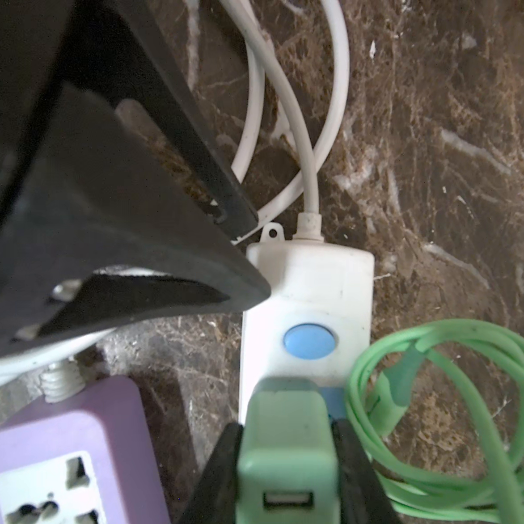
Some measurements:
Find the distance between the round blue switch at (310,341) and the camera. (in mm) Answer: The round blue switch at (310,341) sits about 115 mm away.
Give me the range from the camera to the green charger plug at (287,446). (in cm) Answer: The camera is 7.4 cm from the green charger plug at (287,446).
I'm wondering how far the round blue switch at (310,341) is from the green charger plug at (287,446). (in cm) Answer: About 4.4 cm apart.
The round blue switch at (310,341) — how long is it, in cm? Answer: It's 2.1 cm long.
